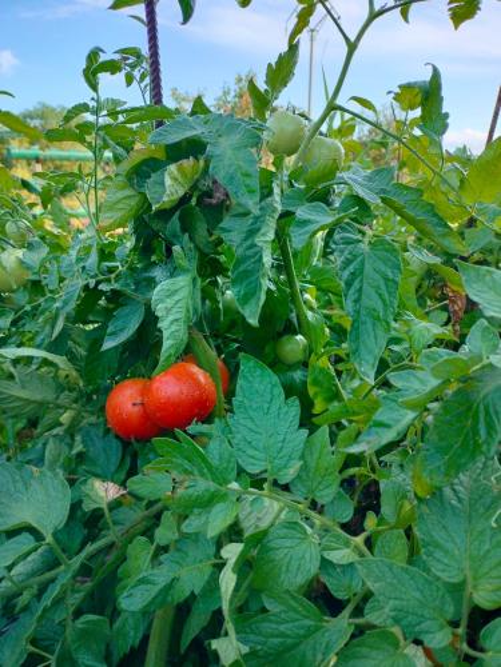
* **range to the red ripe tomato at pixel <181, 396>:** 44.0 in.
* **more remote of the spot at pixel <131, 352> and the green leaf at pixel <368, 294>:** The spot at pixel <131, 352>.
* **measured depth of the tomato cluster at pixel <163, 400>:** 44.5 in.
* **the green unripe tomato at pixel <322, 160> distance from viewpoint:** 47.8 in.
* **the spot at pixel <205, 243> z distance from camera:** 44.7 in.
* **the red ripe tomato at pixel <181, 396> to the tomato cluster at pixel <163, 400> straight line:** 0.9 in.
